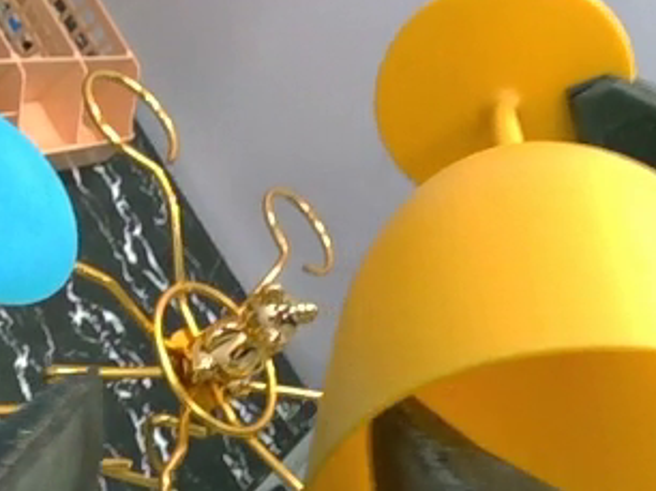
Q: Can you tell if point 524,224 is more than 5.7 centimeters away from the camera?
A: yes
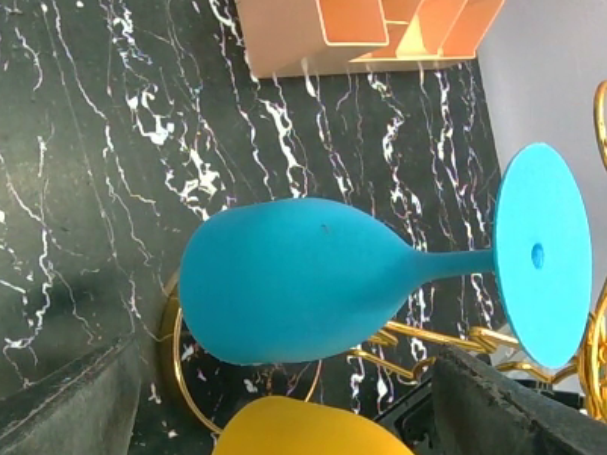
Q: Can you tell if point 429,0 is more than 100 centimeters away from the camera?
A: no
